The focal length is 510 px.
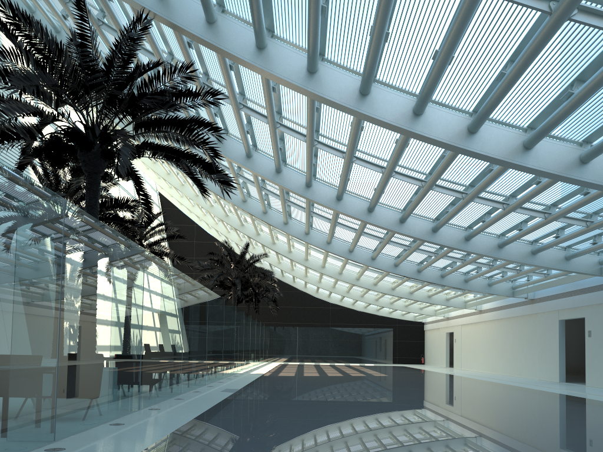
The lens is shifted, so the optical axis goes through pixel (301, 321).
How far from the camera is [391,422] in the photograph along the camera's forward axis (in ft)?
25.5

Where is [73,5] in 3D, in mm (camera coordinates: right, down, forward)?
(-5318, -7366, 11965)

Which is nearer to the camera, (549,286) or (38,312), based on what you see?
(38,312)

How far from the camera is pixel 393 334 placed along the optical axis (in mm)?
39274

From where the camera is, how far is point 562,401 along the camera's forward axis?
11816 mm

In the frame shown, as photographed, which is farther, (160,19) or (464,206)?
(464,206)

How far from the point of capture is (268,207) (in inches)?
822

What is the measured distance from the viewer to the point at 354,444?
5.93 m

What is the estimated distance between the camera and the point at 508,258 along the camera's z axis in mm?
14548

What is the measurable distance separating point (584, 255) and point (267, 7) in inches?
438

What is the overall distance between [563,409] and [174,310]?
793cm

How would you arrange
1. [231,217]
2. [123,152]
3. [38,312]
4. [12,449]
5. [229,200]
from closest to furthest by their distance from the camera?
[12,449]
[38,312]
[123,152]
[229,200]
[231,217]

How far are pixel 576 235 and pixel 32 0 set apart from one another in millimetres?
15162

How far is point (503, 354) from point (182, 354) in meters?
17.3

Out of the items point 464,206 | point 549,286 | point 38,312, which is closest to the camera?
point 38,312

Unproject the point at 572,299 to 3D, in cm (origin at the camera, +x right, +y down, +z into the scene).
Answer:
(928, -76, 1758)

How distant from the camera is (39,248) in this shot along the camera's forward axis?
5.11 metres

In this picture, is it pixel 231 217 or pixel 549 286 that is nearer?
pixel 549 286

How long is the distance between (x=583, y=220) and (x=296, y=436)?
908cm

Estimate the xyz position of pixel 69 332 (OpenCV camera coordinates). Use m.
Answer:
(-2.63, 0.13, 5.82)

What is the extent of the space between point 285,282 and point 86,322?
3300cm

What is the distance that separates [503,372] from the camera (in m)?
23.8

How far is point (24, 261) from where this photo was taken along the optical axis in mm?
4849
